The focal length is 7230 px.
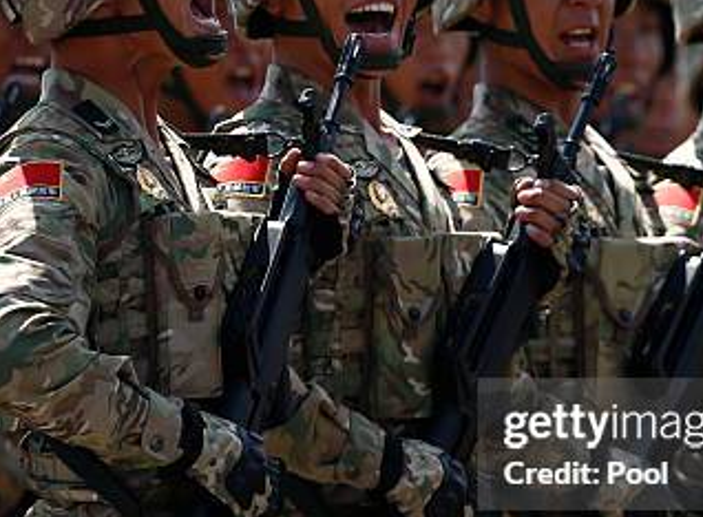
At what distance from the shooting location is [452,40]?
27.1 meters

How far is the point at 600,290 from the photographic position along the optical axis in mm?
18937

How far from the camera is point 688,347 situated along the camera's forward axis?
19.0 meters

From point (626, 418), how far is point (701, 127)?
2352mm

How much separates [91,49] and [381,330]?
5.36 feet

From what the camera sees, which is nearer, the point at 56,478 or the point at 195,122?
the point at 56,478

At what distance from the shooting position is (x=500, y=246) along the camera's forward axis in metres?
17.8

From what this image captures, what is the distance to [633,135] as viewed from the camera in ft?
93.8

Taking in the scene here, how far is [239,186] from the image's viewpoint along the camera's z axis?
17.1m

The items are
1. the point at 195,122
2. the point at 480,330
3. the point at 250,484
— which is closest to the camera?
the point at 250,484

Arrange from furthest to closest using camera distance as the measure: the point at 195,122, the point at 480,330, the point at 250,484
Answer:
the point at 195,122 > the point at 480,330 > the point at 250,484

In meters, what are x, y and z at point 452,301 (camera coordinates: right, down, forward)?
(0.24, 0.10, 17.53)

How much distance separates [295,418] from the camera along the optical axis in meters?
16.4

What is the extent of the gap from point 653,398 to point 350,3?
1721 mm

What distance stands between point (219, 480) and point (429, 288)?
8.91 ft

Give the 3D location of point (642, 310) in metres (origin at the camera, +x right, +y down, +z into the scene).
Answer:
(0.77, 0.14, 19.12)

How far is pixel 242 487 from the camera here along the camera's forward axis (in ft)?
48.4

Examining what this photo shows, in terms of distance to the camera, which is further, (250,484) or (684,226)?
(684,226)

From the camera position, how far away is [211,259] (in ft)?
50.1

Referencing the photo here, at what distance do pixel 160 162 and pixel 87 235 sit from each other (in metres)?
0.67

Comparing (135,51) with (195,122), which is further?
(195,122)

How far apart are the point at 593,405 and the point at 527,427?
639mm

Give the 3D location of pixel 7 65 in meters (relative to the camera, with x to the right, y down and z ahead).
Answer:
(-1.09, -0.61, 22.97)
